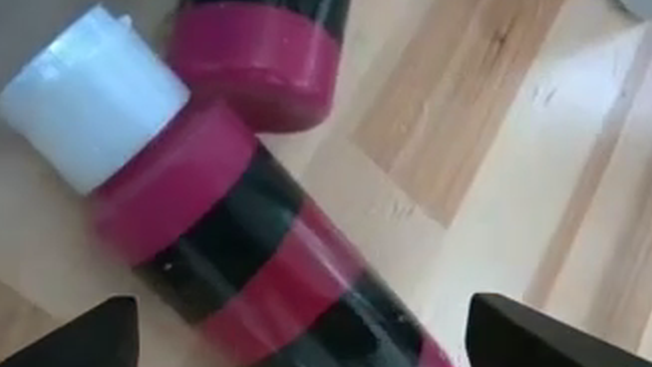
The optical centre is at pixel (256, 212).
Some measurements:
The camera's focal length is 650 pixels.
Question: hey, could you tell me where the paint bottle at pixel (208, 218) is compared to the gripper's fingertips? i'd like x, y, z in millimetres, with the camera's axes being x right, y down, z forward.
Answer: [-18, -18, -5]

